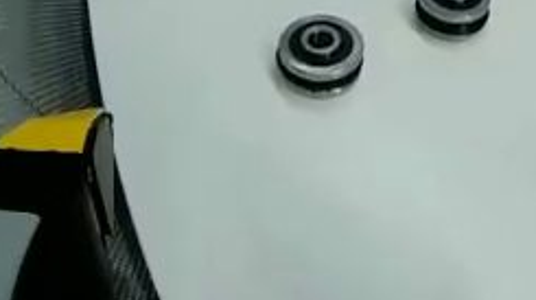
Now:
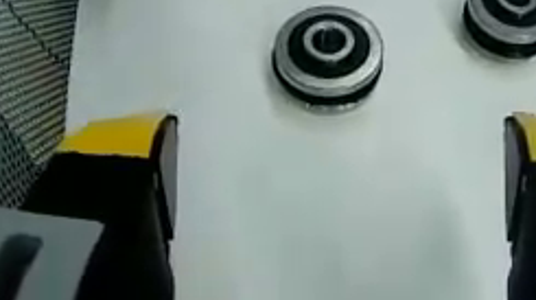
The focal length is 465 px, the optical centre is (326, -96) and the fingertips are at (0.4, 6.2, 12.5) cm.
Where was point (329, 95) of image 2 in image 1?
[326, 80]
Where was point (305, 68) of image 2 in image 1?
[305, 61]
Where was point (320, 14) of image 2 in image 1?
[311, 21]
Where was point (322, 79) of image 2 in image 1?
[320, 68]
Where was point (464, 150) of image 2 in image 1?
[440, 115]
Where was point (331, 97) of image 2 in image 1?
[328, 81]
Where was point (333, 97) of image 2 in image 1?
[330, 81]
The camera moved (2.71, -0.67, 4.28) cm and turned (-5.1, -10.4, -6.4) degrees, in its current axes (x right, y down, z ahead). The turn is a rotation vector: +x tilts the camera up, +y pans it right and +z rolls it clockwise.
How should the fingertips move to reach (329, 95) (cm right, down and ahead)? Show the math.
Same point in image 1: (326, 80)
Lens distortion: large, but it mostly cancels out here
Corrected for the turn = (326, 80) rotated by (5.1, 10.4, 6.4) degrees = (393, 40)
Shift in x = 393 - 329 = 64 px
Pixels from centre = 393 - 326 = 67 px
Depth = (focal length * move right - pixels from centre * move ahead) / shift = (465 * 2.71 - 67 * 4.28) / 64 = (1260.15 - 286.76) / 64 = 973.39 / 64 = 15.2 cm
Right of the camera: about 0.1 cm
Down from the camera: about 6.6 cm
Offset = (right, down, depth) - fingertips = (0.1, 6.6, 15.2) - (0.4, 6.2, 12.5) = (-0.3, 0.4, 2.7) cm
Is that point where the fingertips would close? no
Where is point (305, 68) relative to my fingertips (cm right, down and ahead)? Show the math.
Same point in image 1: (305, 61)
Lens distortion: small
Corrected for the turn = (305, 61) rotated by (5.1, 10.4, 6.4) degrees = (374, 18)
Shift in x = 374 - 305 = 69 px
Pixels from centre = 374 - 326 = 48 px
Depth = (focal length * move right - pixels from centre * move ahead) / shift = (465 * 2.71 - 48 * 4.28) / 69 = (1260.15 - 205.44) / 69 = 1054.71 / 69 = 15.3 cm
Right of the camera: about -0.7 cm
Down from the camera: about 5.7 cm
Offset = (right, down, depth) - fingertips = (-0.7, 5.7, 15.3) - (0.4, 6.2, 12.5) = (-1.1, -0.5, 2.8) cm
Is that point where the fingertips would close? no
